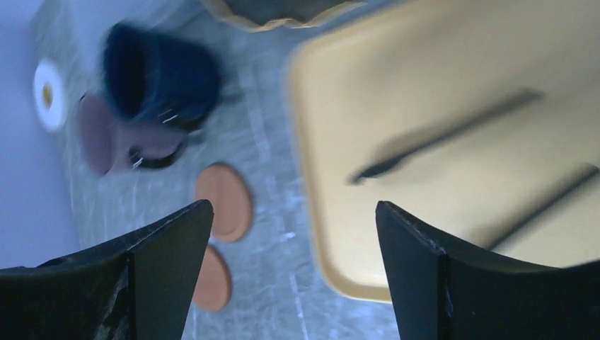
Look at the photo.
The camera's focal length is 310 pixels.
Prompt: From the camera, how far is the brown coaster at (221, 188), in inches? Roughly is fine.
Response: about 14 in

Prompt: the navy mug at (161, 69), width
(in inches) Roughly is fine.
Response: about 3 in

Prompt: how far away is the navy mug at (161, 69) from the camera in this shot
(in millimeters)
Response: about 263 mm

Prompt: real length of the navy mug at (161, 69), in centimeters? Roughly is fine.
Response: about 11 cm

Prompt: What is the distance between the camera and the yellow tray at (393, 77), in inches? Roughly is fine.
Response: about 9 in

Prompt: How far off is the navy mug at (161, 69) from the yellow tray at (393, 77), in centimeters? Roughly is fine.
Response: about 19 cm

